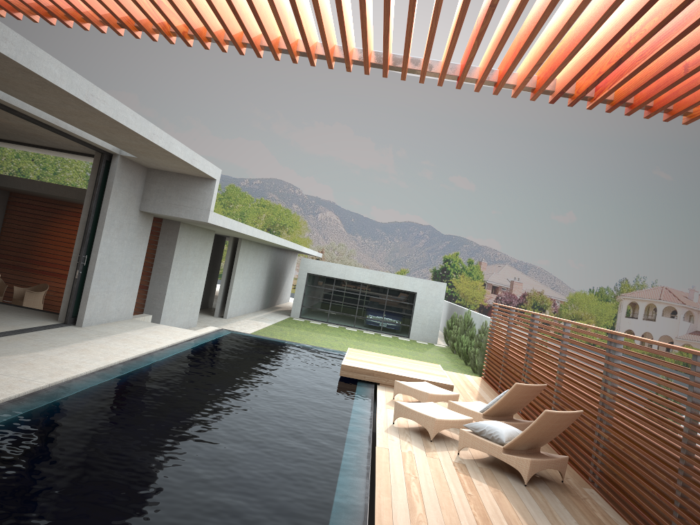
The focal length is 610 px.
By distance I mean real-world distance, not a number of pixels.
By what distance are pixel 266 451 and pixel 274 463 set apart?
35 centimetres

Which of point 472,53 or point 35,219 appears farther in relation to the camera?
point 35,219

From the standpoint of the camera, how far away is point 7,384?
6.85 m

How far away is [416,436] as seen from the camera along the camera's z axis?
7852 millimetres

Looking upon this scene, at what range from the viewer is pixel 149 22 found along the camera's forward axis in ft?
11.6

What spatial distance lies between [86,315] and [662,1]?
1115 cm

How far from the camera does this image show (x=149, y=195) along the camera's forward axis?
504 inches

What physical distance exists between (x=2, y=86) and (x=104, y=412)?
3901 mm

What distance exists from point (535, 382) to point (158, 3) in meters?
8.81

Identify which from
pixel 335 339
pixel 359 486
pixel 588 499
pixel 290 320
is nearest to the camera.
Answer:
pixel 359 486

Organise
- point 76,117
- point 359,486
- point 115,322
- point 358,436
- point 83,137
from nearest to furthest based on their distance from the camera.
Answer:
point 359,486 → point 358,436 → point 76,117 → point 83,137 → point 115,322

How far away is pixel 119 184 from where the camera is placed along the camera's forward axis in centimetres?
1165

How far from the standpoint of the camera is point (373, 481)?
377 inches

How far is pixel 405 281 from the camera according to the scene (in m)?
28.2

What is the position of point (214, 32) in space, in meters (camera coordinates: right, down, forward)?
(-0.77, -1.31, 3.39)

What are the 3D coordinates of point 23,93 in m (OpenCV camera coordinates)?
(-3.87, -2.00, 7.09)

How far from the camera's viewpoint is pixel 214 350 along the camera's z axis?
1156 cm

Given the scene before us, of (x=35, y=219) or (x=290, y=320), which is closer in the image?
(x=35, y=219)

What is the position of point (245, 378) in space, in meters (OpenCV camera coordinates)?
(-1.61, 1.76, 9.55)

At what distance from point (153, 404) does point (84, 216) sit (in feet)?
18.4

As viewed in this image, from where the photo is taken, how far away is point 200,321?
20.2 m

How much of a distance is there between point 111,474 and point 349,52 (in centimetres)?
376

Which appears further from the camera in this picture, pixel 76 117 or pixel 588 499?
pixel 76 117
